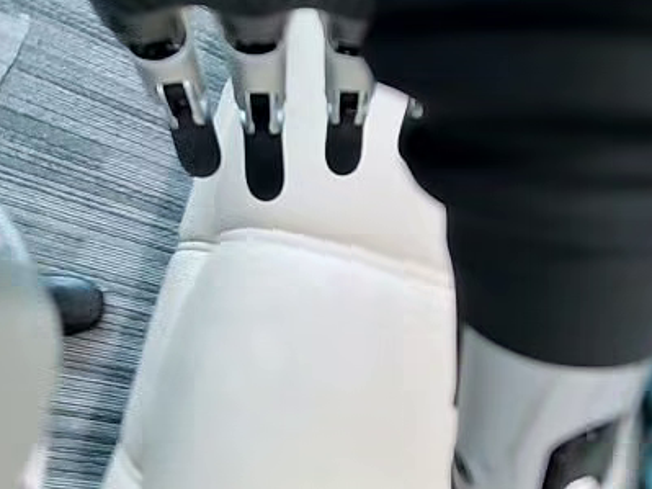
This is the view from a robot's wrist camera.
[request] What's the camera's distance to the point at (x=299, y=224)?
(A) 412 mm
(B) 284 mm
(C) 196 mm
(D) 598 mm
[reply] B
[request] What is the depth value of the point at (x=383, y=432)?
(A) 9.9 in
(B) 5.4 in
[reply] A
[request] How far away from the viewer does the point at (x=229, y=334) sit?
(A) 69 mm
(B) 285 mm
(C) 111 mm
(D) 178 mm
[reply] B
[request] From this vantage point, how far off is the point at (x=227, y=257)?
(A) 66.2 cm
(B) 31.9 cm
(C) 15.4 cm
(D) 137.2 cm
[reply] B
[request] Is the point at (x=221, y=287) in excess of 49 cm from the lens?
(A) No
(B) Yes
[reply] A
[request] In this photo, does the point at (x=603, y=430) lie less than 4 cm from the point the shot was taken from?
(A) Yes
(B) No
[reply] B
